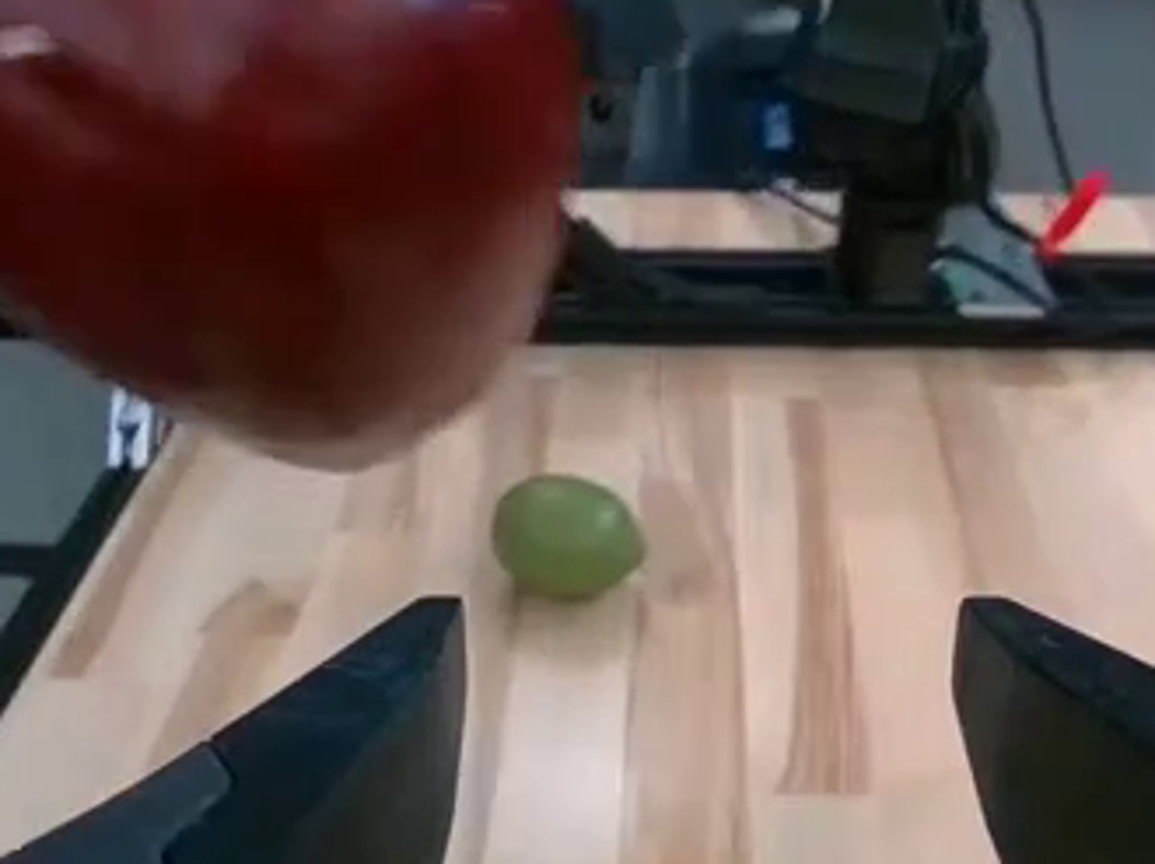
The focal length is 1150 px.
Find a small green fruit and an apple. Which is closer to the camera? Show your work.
Small green fruit: at (565, 536), depth ≈ 43.8 cm
Apple: at (236, 127), depth ≈ 10.7 cm
Comparison: 10.7 < 43.8
Closer: apple
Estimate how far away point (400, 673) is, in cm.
8.7
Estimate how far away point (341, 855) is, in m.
0.071
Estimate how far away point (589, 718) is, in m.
0.414
